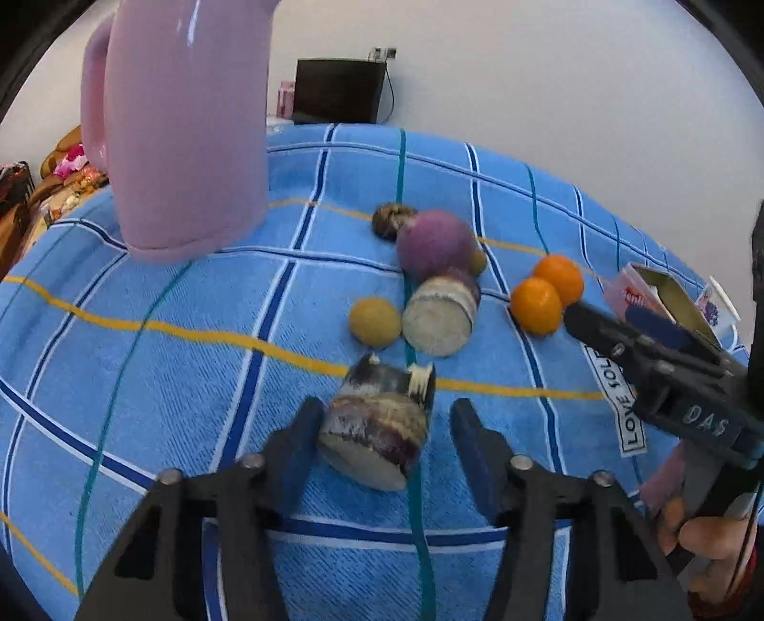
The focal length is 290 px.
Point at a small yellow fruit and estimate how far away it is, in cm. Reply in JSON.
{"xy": [375, 321], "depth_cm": 14.0}
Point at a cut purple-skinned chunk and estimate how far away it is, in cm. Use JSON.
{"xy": [377, 430], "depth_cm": 8.8}
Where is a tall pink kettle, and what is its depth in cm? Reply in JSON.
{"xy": [185, 123], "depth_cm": 10.9}
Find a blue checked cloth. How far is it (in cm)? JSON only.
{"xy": [190, 382], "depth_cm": 11.1}
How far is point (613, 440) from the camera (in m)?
0.132
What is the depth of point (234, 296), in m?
0.151
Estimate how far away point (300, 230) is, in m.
0.204
